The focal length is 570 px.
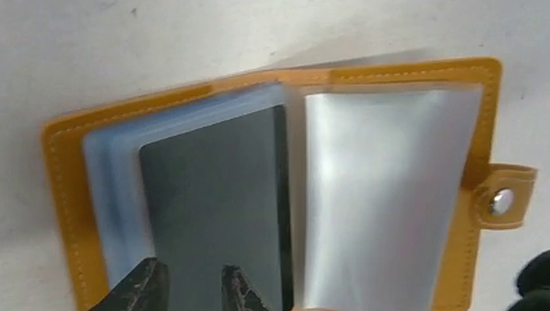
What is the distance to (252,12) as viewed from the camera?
0.192m

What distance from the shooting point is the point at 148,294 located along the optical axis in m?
0.112

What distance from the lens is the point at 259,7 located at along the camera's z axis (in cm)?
19.3

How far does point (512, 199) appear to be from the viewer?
217mm

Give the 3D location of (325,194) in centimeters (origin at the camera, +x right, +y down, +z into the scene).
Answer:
(1.8, 1.4, 21.1)

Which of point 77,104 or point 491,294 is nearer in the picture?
point 77,104

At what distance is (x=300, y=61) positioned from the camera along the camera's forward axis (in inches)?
8.21

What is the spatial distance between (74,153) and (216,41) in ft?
0.191

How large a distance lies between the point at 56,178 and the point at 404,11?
143mm

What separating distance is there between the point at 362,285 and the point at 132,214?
0.097 meters

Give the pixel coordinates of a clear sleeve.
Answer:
(375, 203)

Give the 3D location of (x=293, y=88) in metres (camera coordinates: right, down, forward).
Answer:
(0.006, -0.022, 0.197)

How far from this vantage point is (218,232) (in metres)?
0.192

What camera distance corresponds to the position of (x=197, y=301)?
197 millimetres

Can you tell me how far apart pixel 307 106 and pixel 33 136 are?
0.090m

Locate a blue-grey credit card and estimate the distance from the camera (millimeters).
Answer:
(216, 216), 190 millimeters

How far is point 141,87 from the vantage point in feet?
0.584

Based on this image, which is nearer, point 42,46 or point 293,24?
point 42,46

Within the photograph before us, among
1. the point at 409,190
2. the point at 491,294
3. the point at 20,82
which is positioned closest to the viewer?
the point at 20,82
